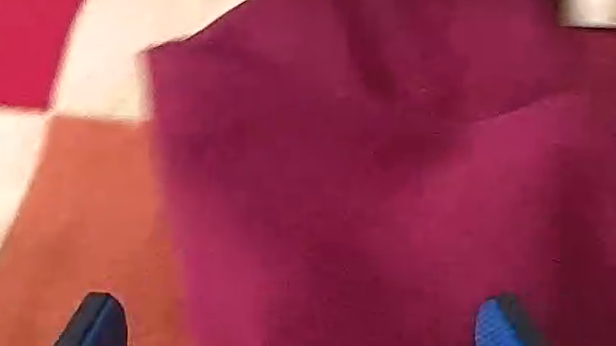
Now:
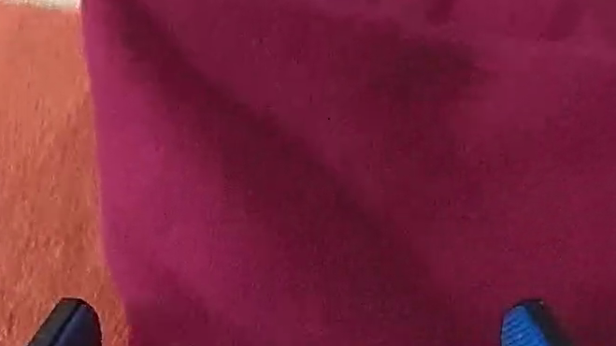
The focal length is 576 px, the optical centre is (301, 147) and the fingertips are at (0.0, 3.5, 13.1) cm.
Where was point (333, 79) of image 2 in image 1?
[368, 166]
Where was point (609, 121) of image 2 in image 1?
[591, 168]
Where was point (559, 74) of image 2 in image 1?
[547, 135]
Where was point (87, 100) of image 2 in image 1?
[167, 207]
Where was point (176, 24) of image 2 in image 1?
[242, 136]
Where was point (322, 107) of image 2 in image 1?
[366, 188]
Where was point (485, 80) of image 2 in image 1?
[488, 148]
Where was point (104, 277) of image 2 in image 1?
out of view
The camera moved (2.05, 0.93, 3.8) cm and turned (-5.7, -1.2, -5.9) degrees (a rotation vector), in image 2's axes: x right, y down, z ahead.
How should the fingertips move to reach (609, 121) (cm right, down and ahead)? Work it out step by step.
In image 1: (591, 168)
Lens distortion: too large to triangulate
Depth by eye ≈ 15.3 cm
Right of the camera ≈ 9.1 cm
Down from the camera ≈ -0.8 cm
From the fingertips = (right, down, depth) − fingertips = (9.1, -0.8, 15.3) − (0.0, 3.5, 13.1) = (9.1, -4.3, 2.2) cm
Between the fingers? no
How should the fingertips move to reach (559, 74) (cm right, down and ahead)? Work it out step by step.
In image 1: (547, 135)
Lens distortion: too large to triangulate
Depth by eye ≈ 16.0 cm
Right of the camera ≈ 7.8 cm
Down from the camera ≈ -2.2 cm
From the fingertips = (right, down, depth) − fingertips = (7.8, -2.2, 16.0) − (0.0, 3.5, 13.1) = (7.8, -5.7, 2.9) cm
Between the fingers? no
